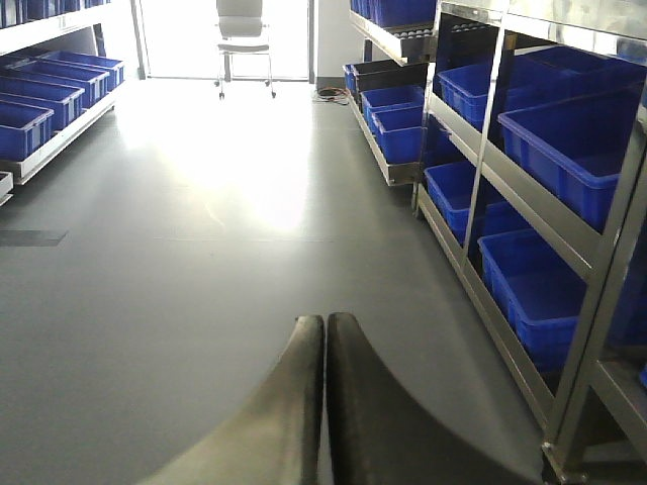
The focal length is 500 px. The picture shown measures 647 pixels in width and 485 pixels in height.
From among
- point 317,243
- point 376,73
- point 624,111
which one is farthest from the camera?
point 376,73

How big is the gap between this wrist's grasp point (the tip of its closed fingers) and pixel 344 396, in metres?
0.037

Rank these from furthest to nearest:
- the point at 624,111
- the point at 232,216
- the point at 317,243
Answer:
1. the point at 232,216
2. the point at 317,243
3. the point at 624,111

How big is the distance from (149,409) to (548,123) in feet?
4.239

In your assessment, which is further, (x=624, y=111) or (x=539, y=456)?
(x=624, y=111)

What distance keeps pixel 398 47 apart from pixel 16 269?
176.9 centimetres

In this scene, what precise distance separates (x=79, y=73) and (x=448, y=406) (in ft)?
10.558

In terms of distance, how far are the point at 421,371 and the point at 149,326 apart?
2.847ft

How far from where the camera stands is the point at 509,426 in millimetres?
1256

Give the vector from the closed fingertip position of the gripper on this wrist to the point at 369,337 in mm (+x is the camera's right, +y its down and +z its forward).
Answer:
(148, 320, 1453)

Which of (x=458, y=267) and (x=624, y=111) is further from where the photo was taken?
(x=458, y=267)

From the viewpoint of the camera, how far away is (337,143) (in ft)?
10.974

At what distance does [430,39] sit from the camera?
6.867ft

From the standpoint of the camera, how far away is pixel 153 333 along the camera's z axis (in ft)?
5.242

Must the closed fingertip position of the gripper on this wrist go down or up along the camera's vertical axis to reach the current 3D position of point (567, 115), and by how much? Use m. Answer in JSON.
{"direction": "up", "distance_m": 0.324}

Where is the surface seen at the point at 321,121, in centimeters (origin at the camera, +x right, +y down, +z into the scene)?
(-0.2, -80.1, 382.2)

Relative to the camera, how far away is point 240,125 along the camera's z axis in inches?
146.18

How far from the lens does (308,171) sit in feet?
9.499

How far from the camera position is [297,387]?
0.083 meters

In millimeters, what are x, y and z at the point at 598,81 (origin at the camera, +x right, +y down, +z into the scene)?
(825, -434, 1505)

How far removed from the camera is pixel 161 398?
135.2 centimetres

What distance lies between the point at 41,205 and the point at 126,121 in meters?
1.506

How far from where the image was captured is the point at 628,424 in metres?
0.834

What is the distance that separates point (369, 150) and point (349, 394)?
3.195 m

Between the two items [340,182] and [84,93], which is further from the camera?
[84,93]

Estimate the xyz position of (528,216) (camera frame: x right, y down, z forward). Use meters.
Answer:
(0.503, -0.024, 1.230)

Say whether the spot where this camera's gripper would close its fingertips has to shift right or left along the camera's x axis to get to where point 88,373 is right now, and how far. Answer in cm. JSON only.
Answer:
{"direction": "left", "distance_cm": 66.6}
